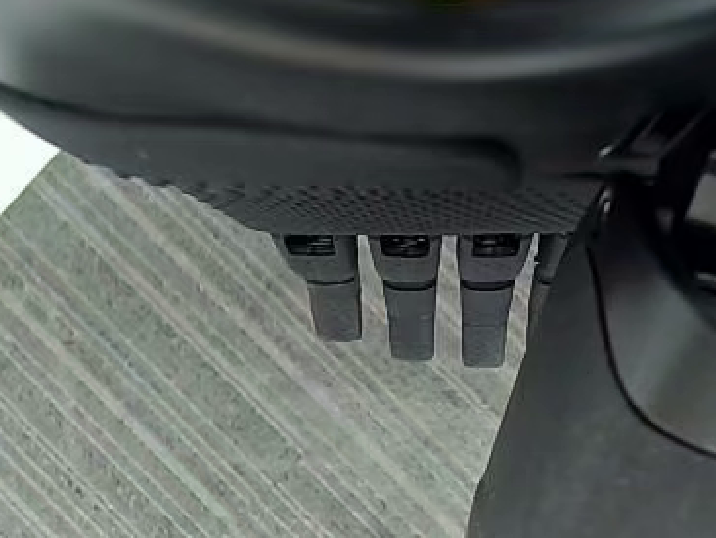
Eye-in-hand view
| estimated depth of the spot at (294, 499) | 22in. |
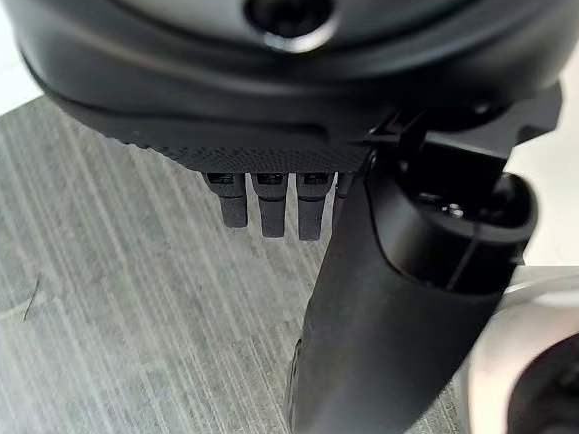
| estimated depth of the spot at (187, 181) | 23in. |
